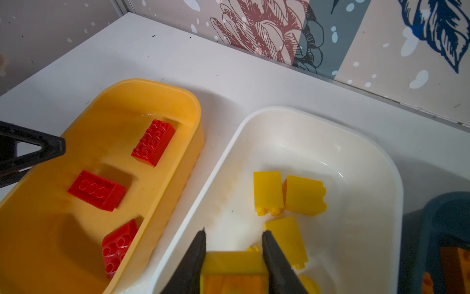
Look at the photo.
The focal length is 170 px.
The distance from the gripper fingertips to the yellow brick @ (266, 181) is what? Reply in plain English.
The yellow brick @ (266, 181) sits 105 mm from the gripper's fingertips.
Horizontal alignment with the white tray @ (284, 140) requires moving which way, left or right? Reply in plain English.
To line up with the white tray, the gripper must shift right.
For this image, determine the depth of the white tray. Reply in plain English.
From where the picture was taken, the white tray is about 233 mm away.
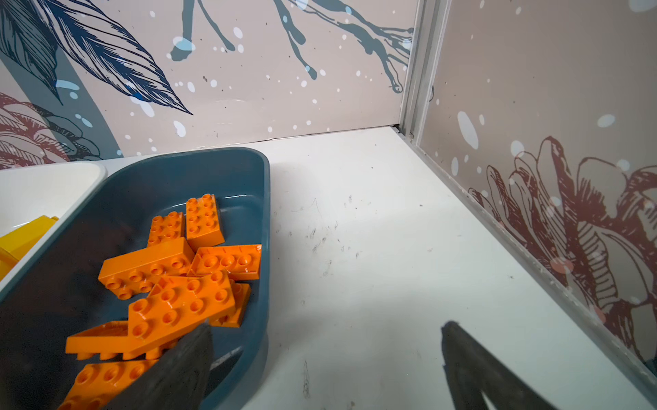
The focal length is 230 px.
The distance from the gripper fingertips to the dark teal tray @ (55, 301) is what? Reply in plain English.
The dark teal tray sits 208 mm from the gripper's fingertips.
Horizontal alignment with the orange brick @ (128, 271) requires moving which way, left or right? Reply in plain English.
To line up with the orange brick @ (128, 271), the gripper must shift left.
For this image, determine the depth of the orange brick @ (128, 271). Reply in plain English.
From where the picture was taken, the orange brick @ (128, 271) is about 191 mm away.
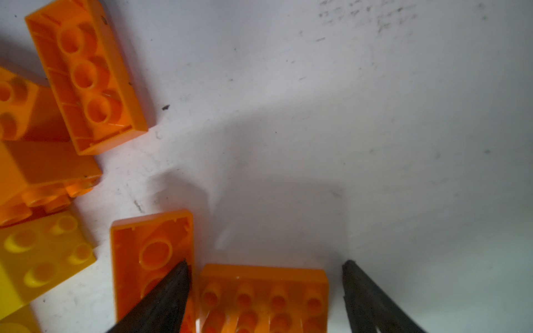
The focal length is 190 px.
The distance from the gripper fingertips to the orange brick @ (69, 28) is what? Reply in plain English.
The orange brick @ (69, 28) sits 146 mm from the gripper's fingertips.
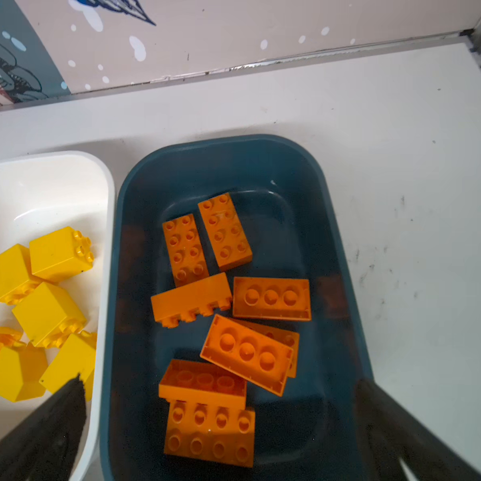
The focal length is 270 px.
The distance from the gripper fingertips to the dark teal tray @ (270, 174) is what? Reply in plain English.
The dark teal tray sits 195 mm from the gripper's fingertips.
